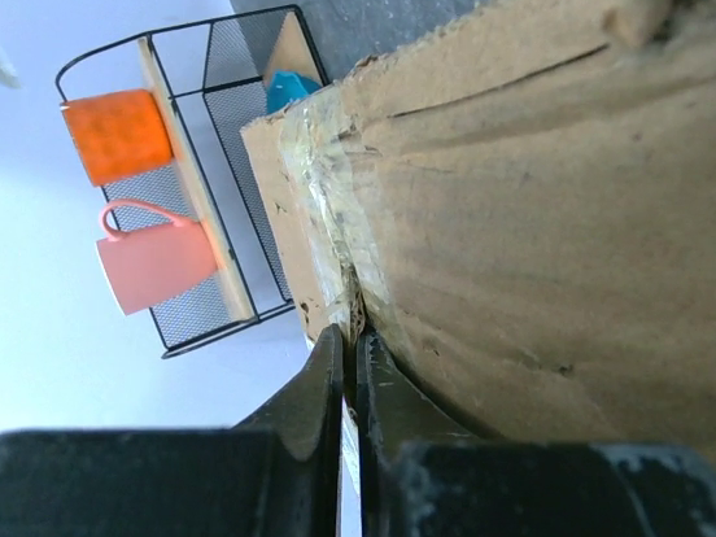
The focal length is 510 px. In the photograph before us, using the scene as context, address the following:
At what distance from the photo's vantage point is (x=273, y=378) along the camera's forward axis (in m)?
0.722

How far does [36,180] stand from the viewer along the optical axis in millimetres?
654

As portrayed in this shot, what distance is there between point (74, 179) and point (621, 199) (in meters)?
0.732

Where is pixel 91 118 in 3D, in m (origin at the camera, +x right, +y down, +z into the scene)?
(-0.262, -0.147, 0.497)

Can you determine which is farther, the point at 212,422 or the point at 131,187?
the point at 212,422

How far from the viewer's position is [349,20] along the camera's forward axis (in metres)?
0.456

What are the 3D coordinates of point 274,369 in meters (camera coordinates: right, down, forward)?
(-0.119, 0.143, 0.724)

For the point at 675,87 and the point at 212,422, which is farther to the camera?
the point at 212,422

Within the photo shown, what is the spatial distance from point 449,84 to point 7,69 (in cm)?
18.3

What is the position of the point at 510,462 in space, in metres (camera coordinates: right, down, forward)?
(0.010, 0.012, 0.032)

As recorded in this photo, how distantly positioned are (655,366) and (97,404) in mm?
705

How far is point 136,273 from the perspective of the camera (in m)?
0.504

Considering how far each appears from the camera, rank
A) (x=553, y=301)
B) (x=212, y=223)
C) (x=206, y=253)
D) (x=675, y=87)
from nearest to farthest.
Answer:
(x=675, y=87) < (x=553, y=301) < (x=212, y=223) < (x=206, y=253)

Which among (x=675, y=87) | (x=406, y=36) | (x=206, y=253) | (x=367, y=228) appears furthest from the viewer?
(x=206, y=253)

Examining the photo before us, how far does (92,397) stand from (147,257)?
0.256m

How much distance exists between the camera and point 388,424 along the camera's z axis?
7.7 cm

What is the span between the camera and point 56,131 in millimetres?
668

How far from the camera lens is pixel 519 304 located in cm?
9.4

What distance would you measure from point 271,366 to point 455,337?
642mm

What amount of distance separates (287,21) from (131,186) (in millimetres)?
265

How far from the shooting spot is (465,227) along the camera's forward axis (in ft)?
0.337

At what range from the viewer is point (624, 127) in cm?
7.1

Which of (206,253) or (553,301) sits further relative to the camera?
(206,253)
